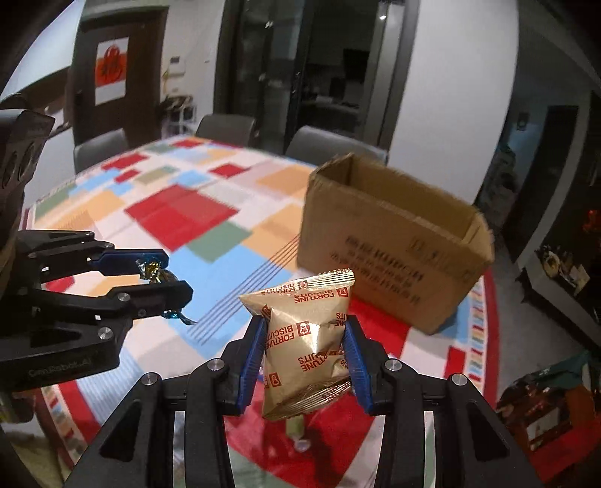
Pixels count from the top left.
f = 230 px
The 3D distance between the spot at pixel (274, 439) and the spot at pixel (272, 184) comes to 21.5in.
Between the spot at pixel (143, 199) and the spot at pixel (443, 247), the one more in the foreground is the spot at pixel (443, 247).
The spot at pixel (274, 439) is at a depth of 6.9in.
Out of the spot at pixel (272, 184) and the spot at pixel (156, 309), closest to the camera is the spot at pixel (156, 309).
The spot at pixel (338, 75) sits 113.5in from the camera.
